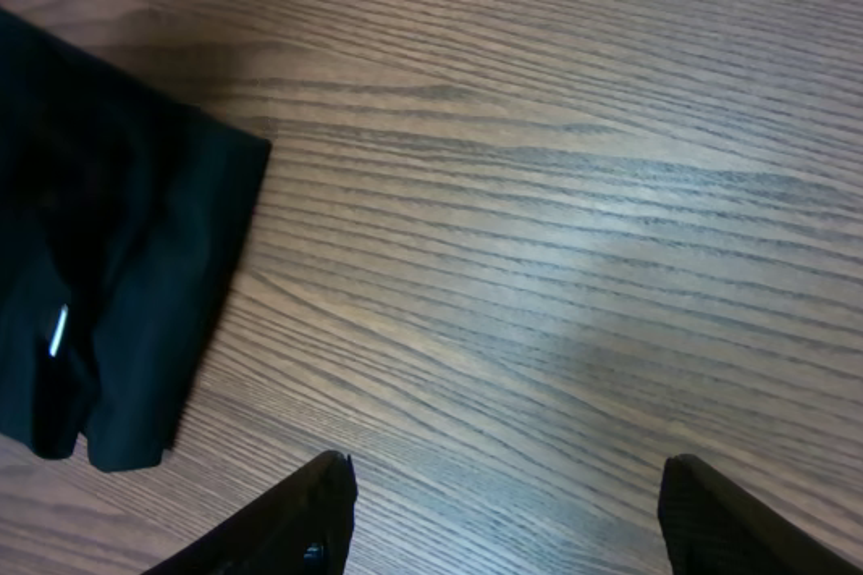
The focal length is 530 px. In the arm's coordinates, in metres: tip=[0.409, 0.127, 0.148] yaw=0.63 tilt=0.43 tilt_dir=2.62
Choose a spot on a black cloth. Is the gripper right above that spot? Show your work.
Black cloth: pixel (128, 176)
Spot straight below the gripper: (567, 350)
Gap right in the picture ~ -0.215 m
Gap up in the picture ~ 0.082 m
Picture right, in the arm's axes = (cos(yaw), sin(yaw)) = (cos(0.63), sin(0.63)) = (0.808, 0.589)
Picture up, in the arm's axes = (-sin(yaw), cos(yaw)) = (-0.589, 0.808)
Move = gap right * picture right + gap up * picture up = -0.215 * (0.808, 0.589) + 0.082 * (-0.589, 0.808) = (-0.222, -0.060) m
Goal = tip + move = (0.409, 0.127) + (-0.222, -0.060) = (0.187, 0.067) m
Distance to move = sqrt((-0.222)**2 + (-0.060)**2) = 0.230 m
Lined up (within 0.02 m)? 0.230 >= 0.02, so no
